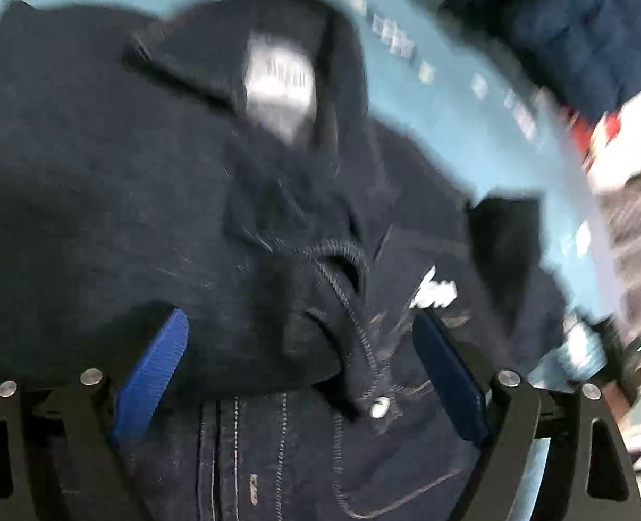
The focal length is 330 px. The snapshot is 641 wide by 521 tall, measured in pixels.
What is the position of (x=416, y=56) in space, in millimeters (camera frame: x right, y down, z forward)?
(139, -276, 373)

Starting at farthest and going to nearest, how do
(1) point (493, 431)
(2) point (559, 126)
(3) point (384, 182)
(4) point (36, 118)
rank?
1. (2) point (559, 126)
2. (3) point (384, 182)
3. (4) point (36, 118)
4. (1) point (493, 431)

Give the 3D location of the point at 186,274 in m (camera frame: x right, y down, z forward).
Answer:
(-0.057, 0.007, 0.131)

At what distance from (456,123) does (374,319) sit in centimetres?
30.9

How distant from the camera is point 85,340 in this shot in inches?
3.91

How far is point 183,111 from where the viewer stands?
5.88 inches

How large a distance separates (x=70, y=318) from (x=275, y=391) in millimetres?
92

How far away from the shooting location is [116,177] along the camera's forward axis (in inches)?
4.79

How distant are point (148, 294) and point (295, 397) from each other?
8.0cm

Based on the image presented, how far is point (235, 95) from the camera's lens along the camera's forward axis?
16.5 centimetres

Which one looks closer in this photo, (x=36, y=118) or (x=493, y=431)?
(x=493, y=431)

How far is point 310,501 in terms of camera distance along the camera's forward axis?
0.429ft

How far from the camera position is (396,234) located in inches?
8.45

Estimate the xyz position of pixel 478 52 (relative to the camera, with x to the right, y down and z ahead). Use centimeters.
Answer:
(40.5, -49.7, 61.9)

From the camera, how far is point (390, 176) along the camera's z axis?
229 mm

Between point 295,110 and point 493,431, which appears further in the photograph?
point 295,110

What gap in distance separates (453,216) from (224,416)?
0.786 ft

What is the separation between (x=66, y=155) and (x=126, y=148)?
30 millimetres

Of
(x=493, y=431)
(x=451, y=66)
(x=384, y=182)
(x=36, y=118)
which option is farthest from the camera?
(x=451, y=66)

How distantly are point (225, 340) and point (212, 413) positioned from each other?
0.03 meters

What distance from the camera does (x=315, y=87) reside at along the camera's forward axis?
0.21 m

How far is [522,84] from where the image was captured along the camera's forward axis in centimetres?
77.3

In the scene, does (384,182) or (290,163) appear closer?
(290,163)
